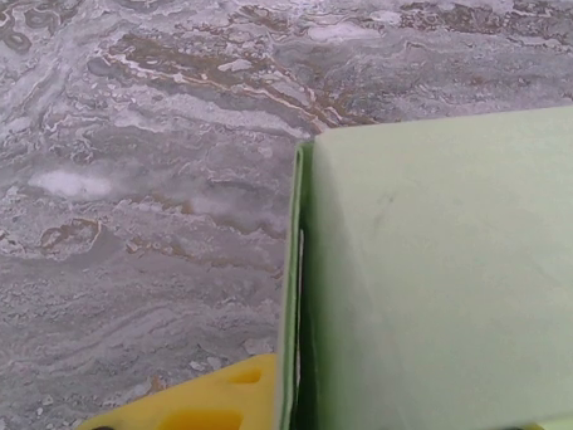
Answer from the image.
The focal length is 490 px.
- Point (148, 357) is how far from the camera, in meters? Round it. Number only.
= 0.17
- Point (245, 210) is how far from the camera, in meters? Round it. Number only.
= 0.20
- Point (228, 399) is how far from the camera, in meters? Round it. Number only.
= 0.07
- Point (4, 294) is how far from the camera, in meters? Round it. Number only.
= 0.18
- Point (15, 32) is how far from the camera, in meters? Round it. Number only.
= 0.25
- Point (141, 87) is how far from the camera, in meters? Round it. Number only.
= 0.23
